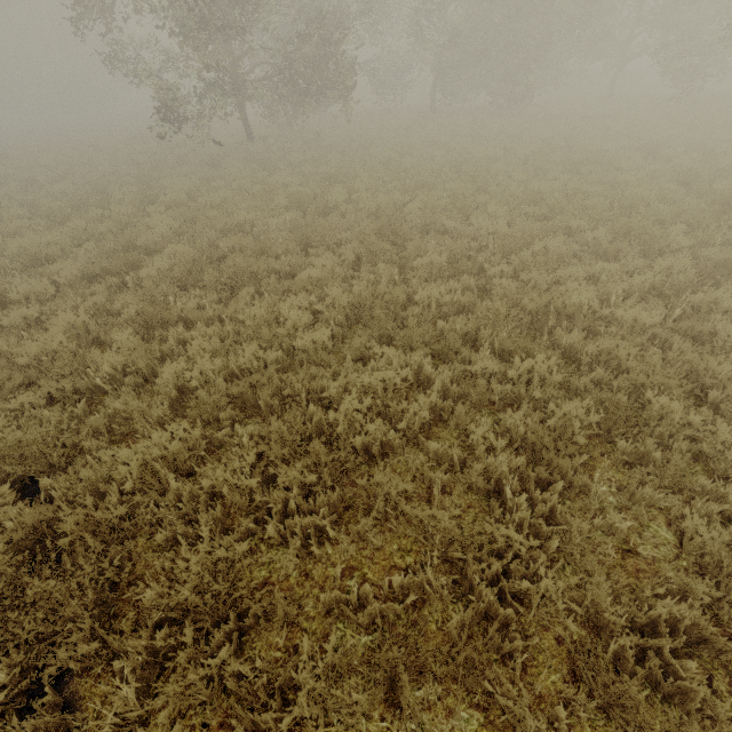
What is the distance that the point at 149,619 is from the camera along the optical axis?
9.80 ft

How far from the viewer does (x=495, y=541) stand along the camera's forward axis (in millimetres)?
3215

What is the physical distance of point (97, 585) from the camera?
9.86 feet

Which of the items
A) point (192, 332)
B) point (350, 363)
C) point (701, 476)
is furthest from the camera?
point (192, 332)

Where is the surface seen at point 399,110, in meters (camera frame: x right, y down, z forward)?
(2.63, -19.93, 28.53)

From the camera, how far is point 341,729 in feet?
7.95

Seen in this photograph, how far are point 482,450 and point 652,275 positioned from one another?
4780mm

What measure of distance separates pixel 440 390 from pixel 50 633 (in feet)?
13.6

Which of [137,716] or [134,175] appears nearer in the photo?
[137,716]

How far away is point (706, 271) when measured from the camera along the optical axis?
239 inches

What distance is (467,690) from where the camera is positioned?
253cm

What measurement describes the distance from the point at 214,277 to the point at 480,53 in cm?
2264

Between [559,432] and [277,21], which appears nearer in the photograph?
[559,432]

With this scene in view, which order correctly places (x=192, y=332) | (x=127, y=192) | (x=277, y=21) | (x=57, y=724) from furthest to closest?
1. (x=277, y=21)
2. (x=127, y=192)
3. (x=192, y=332)
4. (x=57, y=724)

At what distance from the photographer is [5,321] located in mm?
6039

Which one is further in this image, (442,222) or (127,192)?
(127,192)

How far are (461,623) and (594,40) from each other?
3174 centimetres

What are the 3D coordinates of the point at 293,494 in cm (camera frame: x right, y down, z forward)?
(-68, 120, 341)

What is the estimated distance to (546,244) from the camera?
6980 mm

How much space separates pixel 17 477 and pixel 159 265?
4525 millimetres

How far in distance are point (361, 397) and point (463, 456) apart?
4.49 ft

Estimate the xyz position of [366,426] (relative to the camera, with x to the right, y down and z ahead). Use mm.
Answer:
(6, 643, 3920)

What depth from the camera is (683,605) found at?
249 centimetres
